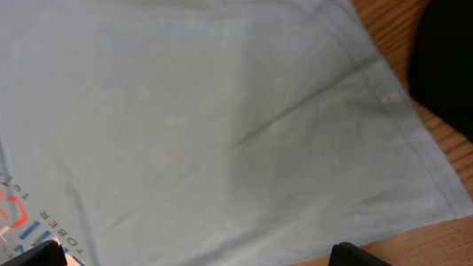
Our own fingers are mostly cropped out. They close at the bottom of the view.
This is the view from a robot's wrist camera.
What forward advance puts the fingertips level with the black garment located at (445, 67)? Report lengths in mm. 137 mm.
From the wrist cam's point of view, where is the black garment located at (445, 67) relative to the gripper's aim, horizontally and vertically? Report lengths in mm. Right by 175 mm, then up by 42 mm.
